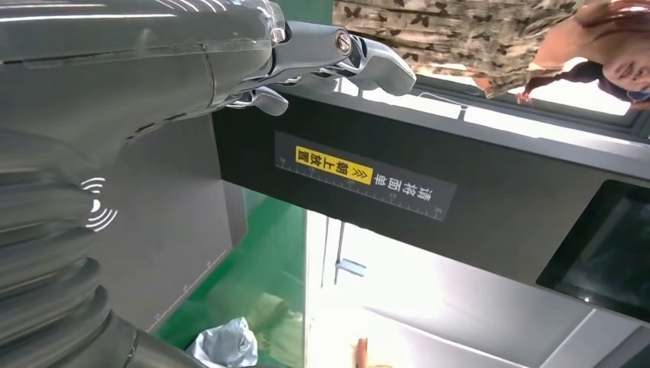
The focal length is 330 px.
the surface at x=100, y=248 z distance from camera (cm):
29.1
